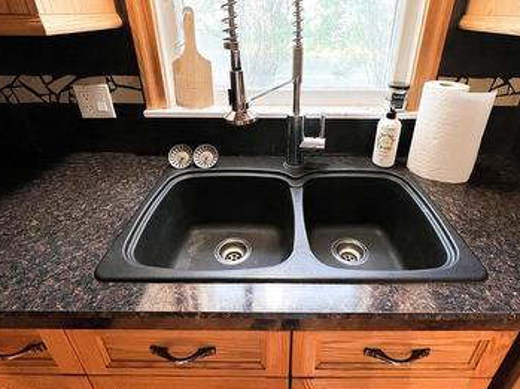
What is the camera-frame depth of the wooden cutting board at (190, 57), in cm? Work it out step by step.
Opposite edges: (187, 6), (195, 109)
Actual size across the view ≈ 31.1 cm
Size in pixels = sqrt((195 - 187)^2 + (109 - 6)^2) = 103 px
Focal length ≈ 310 px
Depth = focal length * actual size / size in pixels = 310 * 31.1 / 103 = 93.6 cm
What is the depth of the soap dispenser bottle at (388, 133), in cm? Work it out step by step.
Opposite edges: (392, 106), (380, 167)
Actual size across the view ≈ 19.2 cm
Size in pixels = sqrt((392 - 380)^2 + (167 - 106)^2) = 62 px
Depth = focal length * actual size / size in pixels = 310 * 19.2 / 62 = 96.0 cm
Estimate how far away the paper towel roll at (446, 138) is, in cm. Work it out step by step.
Opposite edges: (461, 82), (437, 181)
Actual size across the view ≈ 28.6 cm
Size in pixels = sqrt((461 - 437)^2 + (181 - 82)^2) = 102 px
Depth = focal length * actual size / size in pixels = 310 * 28.6 / 102 = 86.9 cm
